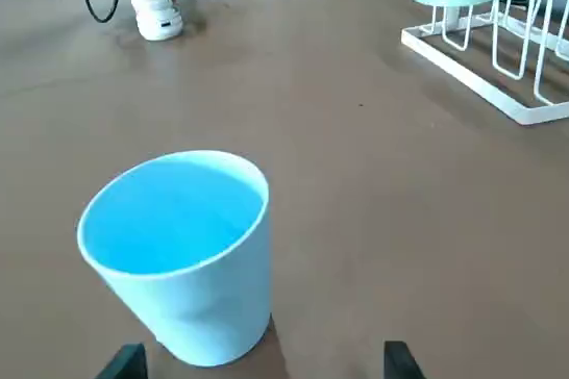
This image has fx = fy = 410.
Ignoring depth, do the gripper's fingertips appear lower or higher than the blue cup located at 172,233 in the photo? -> lower
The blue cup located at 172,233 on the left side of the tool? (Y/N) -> Y
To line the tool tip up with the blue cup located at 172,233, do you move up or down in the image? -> up
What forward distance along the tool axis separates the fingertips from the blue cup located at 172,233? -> 2.0 inches
